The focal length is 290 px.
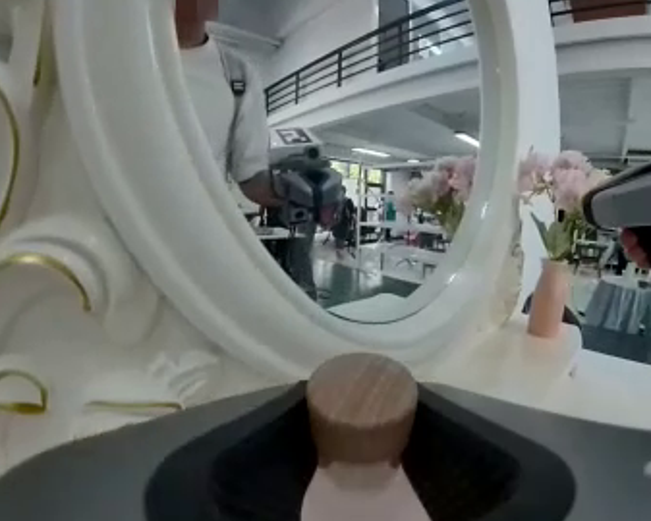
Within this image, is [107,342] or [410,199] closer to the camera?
[107,342]

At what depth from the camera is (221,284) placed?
12.9cm

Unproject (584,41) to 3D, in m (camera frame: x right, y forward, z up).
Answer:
(2.307, 1.642, 1.996)

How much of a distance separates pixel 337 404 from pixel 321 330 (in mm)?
89

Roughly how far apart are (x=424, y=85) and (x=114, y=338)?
410.6 cm

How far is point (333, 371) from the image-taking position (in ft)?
0.309

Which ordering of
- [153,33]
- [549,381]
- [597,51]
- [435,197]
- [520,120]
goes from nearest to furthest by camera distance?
1. [153,33]
2. [549,381]
3. [520,120]
4. [435,197]
5. [597,51]

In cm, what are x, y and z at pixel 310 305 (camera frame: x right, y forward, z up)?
(-0.9, 16.5, -2.6)

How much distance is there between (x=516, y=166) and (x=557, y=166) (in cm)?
5.9

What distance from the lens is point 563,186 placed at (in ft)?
1.000

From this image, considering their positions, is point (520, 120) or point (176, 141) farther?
point (520, 120)

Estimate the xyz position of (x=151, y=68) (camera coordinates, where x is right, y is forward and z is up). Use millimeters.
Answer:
(-70, 94, 74)

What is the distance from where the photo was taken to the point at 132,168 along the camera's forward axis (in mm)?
98

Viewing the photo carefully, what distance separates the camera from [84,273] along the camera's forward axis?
0.313ft

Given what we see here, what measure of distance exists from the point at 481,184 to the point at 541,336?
0.897 ft

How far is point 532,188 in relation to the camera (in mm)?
345

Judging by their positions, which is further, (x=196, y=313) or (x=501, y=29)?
(x=501, y=29)

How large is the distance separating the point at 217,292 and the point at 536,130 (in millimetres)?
561

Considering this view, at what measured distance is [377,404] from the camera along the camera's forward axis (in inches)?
3.15

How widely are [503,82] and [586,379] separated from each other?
0.503m

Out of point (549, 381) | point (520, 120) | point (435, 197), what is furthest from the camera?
point (435, 197)

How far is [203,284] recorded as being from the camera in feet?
0.407

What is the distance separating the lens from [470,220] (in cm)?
38.3
